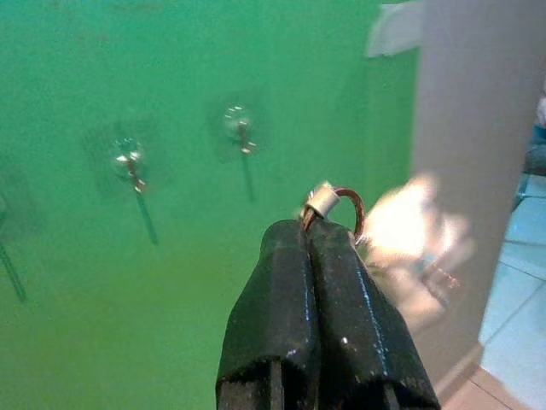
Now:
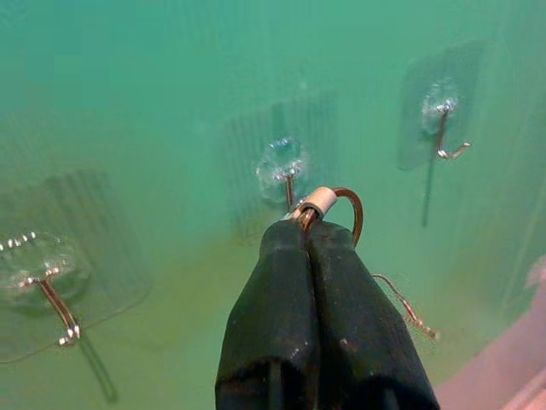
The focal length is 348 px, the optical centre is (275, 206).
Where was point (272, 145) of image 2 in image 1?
[117, 142]
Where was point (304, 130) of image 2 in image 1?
[137, 135]
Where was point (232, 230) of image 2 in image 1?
[96, 191]
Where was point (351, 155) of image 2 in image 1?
[173, 150]
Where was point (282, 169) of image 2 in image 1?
[125, 157]
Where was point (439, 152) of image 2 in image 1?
[244, 150]
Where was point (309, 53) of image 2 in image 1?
[133, 94]
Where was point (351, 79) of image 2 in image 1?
[165, 107]
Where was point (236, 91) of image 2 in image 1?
[90, 114]
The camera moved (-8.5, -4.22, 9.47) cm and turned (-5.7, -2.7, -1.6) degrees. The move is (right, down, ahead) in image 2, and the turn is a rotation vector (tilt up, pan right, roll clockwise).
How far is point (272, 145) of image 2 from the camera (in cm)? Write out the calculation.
In image 1: (117, 142)
Lens distortion: small
Corrected for the turn = (117, 142) rotated by (5.7, 2.7, 1.6) degrees = (135, 103)
Parallax in x = 135 − 272 = -137 px
Pixels from centre = 135 − 275 = -140 px
Depth = (focal length × move right − pixels from centre × move ahead) ÷ parallax = (348 × (-8.5) − (-140) × 9.47) ÷ (-137) = (-2958 − (-1325.8)) ÷ (-137) = -1632.2 ÷ (-137) = 11.9 cm
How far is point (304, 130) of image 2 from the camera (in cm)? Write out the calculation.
In image 1: (137, 135)
Lens distortion: small
Corrected for the turn = (137, 135) rotated by (5.7, 2.7, 1.6) degrees = (155, 96)
Parallax in x = 155 − 304 = -149 px
Pixels from centre = 155 − 275 = -120 px
Depth = (focal length × move right − pixels from centre × move ahead) ÷ parallax = (348 × (-8.5) − (-120) × 9.47) ÷ (-149) = (-2958 − (-1136.4)) ÷ (-149) = -1821.6 ÷ (-149) = 12.2 cm
